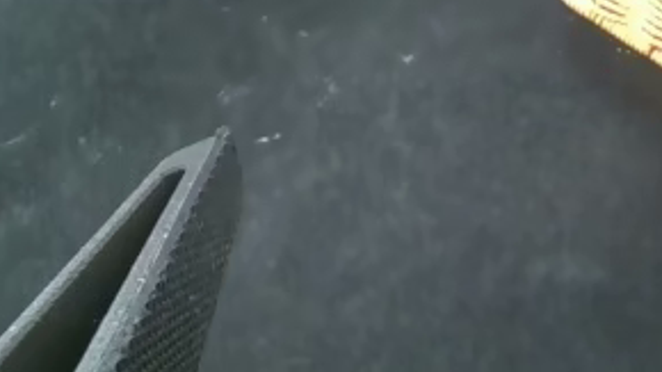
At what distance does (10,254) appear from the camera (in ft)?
1.110

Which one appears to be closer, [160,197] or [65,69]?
[160,197]

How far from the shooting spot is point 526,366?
0.857ft

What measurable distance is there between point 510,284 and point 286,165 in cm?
11.0

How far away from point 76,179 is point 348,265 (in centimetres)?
13.3

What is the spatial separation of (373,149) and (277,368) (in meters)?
0.100

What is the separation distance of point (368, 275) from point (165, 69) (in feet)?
0.493

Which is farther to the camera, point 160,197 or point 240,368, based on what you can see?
point 240,368

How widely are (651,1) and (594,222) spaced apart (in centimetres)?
9.5

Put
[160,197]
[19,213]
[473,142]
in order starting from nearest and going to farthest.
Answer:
[160,197] < [473,142] < [19,213]

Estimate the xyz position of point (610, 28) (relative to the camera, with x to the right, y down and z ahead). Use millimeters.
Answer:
(126, -71, 319)

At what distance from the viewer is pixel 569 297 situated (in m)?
0.269

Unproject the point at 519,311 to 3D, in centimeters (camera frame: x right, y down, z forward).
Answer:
(7.1, 4.7, 27.1)

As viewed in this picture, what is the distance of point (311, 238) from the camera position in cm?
30.7

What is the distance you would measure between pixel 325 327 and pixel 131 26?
193 mm

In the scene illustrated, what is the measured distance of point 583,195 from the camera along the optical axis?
288 mm

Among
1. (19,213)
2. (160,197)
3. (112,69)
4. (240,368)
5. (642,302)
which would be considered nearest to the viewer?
(160,197)

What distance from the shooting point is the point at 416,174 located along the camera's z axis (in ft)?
1.019

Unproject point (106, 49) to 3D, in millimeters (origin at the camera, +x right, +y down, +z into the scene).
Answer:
(-107, -67, 386)

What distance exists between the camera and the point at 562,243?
28.0cm

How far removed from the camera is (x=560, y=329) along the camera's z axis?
26.4cm

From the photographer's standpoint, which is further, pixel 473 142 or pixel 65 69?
pixel 65 69

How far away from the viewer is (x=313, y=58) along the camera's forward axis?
35.4cm
